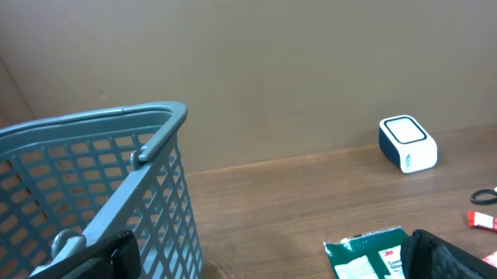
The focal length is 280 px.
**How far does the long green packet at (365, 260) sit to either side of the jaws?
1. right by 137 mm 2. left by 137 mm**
1

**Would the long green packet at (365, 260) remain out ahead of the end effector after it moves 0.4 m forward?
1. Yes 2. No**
2

